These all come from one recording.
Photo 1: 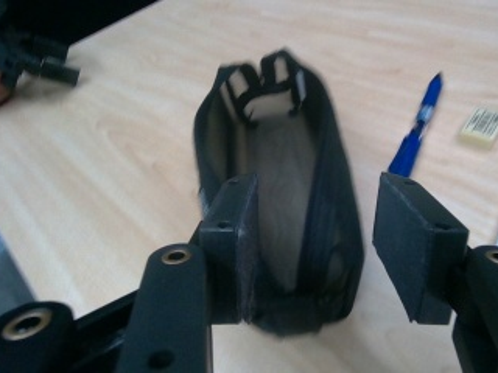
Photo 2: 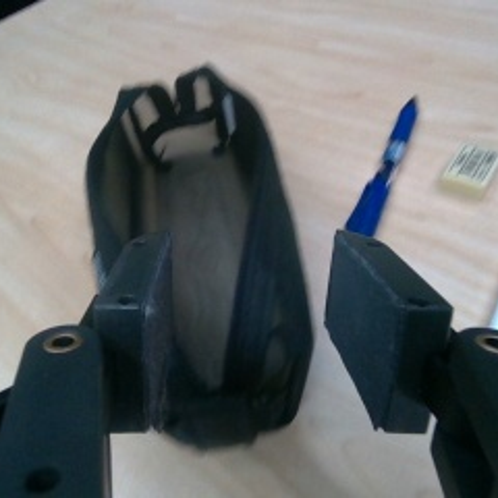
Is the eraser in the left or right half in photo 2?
right
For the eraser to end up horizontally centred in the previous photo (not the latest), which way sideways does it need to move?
left
